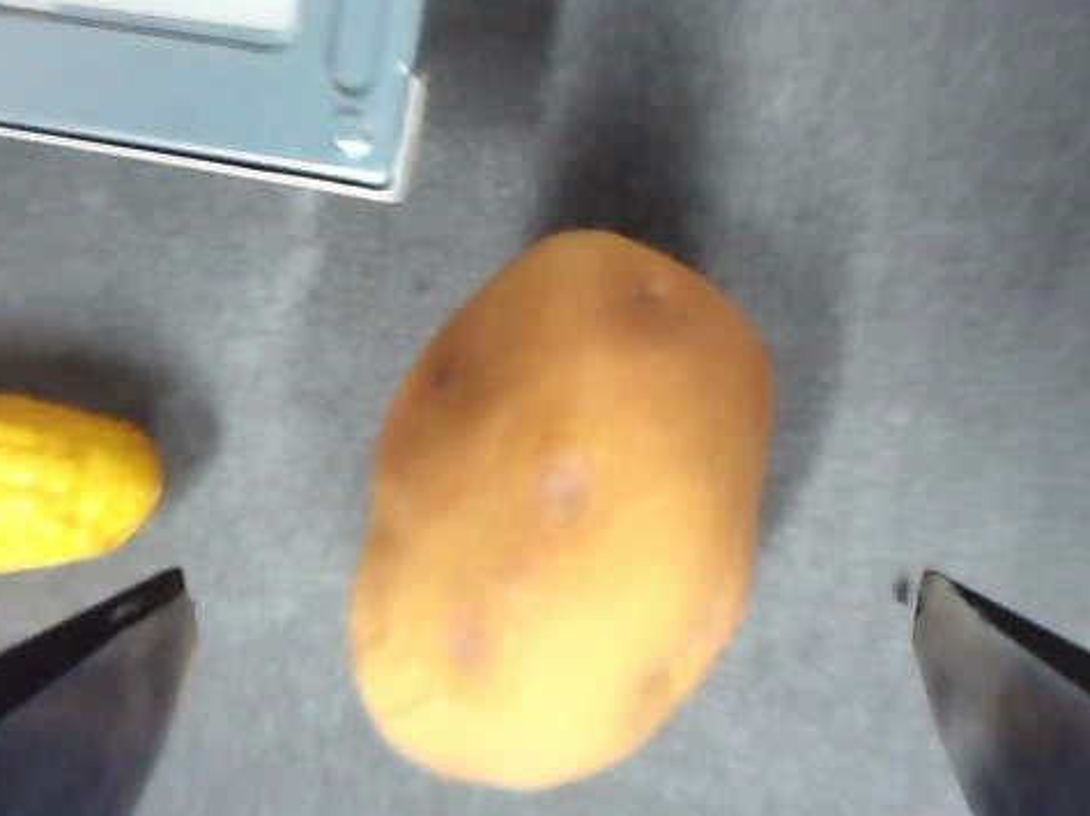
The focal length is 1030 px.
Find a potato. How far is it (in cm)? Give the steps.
Location: (553, 582)
Edge pixels: (516, 786), (611, 236)
Size in pixels = sqrt((611 - 516)^2 + (786 - 236)^2) = 558 px
Real size ≈ 9.1 cm
Depth = focal length * real size / size in pixels = 1030 * 9.1 / 558 = 16.8 cm
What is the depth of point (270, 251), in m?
0.214
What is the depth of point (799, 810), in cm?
21.0
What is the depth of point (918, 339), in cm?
19.6
